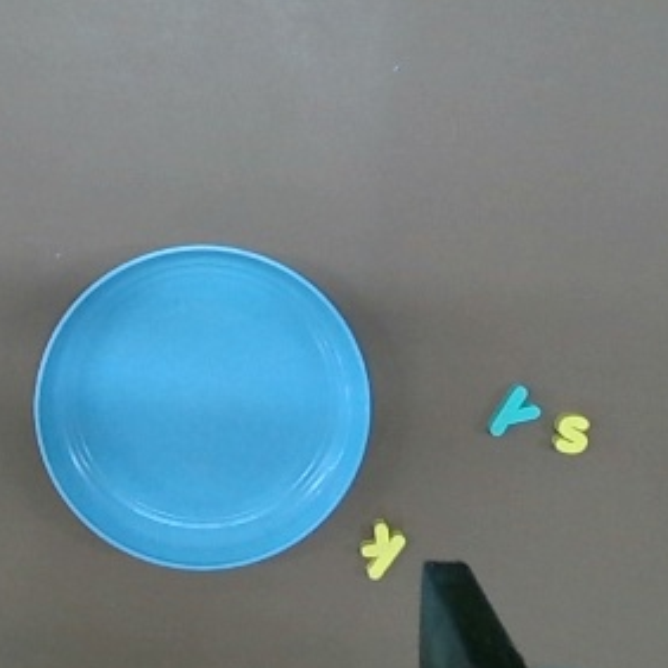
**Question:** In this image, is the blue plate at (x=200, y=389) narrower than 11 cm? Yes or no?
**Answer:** no

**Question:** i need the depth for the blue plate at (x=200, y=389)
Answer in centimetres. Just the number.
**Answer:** 55.8

